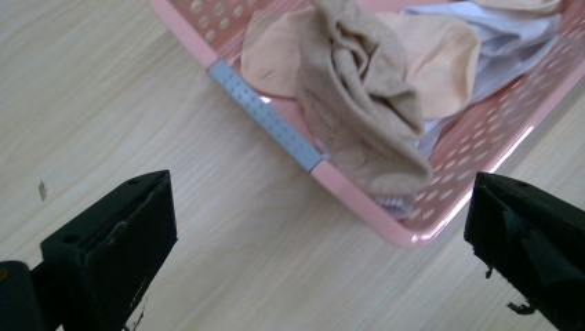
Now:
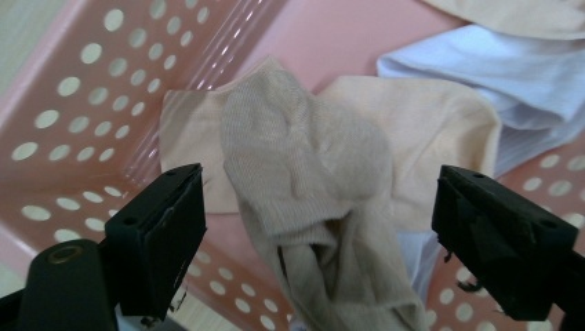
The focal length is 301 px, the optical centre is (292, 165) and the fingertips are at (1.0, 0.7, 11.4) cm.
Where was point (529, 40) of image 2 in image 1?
[503, 10]
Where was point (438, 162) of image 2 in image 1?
[437, 69]
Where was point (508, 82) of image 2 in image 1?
[488, 19]
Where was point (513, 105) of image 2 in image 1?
[492, 37]
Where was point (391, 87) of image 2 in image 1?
[408, 19]
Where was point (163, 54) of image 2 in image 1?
out of view
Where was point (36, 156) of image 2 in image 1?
out of view
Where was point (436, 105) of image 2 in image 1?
[437, 28]
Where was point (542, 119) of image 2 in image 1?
[509, 43]
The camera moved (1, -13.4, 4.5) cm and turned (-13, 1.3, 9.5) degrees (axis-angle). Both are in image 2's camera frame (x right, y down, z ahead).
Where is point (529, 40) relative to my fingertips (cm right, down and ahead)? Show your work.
Same point in image 1: (503, 10)
Lens distortion: small
Without the rotation = (503, 10) rotated by (13, -1.3, -9.5) degrees = (490, -126)
Parallax in y = -126 − 40 = -166 px
Pixels from centre = -126 − 165 = -291 px
Depth = (focal length × move down − pixels from centre × move ahead) ÷ parallax = (301 × (-13.4) − (-291) × 4.5) ÷ (-166) = (-4033.4 − (-1309.5)) ÷ (-166) = -2723.9 ÷ (-166) = 16.4 cm
Right of the camera ≈ 13.1 cm
Down from the camera ≈ -6.9 cm
Offset = (right, down, depth) − fingertips = (13.1, -6.9, 16.4) − (1.0, 0.7, 11.4) = (12.1, -7.6, 5.0) cm
Is that point where the fingertips would close? no
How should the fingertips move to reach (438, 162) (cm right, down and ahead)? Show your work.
Same point in image 1: (437, 69)
Lens distortion: small
Without the rotation = (437, 69) rotated by (13, -1.3, -9.5) degrees = (419, -38)
Parallax in y = -38 − 162 = -200 px
Pixels from centre = -38 − 165 = -203 px
Depth = (focal length × move down − pixels from centre × move ahead) ÷ parallax = (301 × (-13.4) − (-203) × 4.5) ÷ (-200) = (-4033.4 − (-913.5)) ÷ (-200) = -3119.9 ÷ (-200) = 15.6 cm
Right of the camera = (x − centre x) × depth ÷ focal length = (438 − 292) × 15.6 ÷ 301 = 7.6 cm
Down from the camera = (y − centre y) × depth ÷ focal length = (162 − 165) × 15.6 ÷ 301 = -0.2 cm
Offset = (right, down, depth) − fingertips = (7.6, -0.2, 15.6) − (1.0, 0.7, 11.4) = (6.6, -0.9, 4.2) cm
Is that point where the fingertips would close? no
